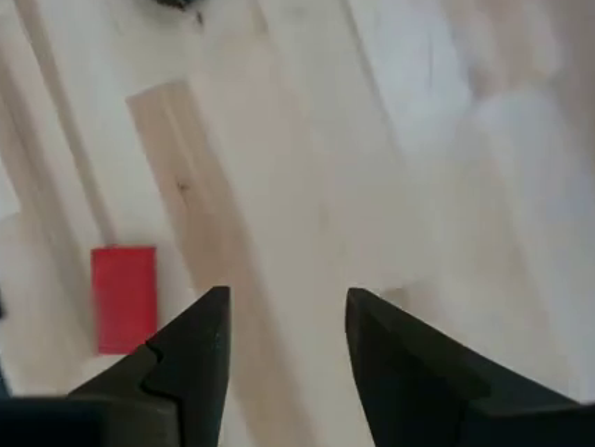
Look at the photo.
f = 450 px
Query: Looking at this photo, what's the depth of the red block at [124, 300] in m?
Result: 0.243
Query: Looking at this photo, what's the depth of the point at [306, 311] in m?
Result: 0.256
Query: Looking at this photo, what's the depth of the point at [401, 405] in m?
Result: 0.078
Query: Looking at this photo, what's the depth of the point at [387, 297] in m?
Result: 0.254
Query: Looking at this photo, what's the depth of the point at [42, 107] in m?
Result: 0.252
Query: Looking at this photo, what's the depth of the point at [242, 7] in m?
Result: 0.244
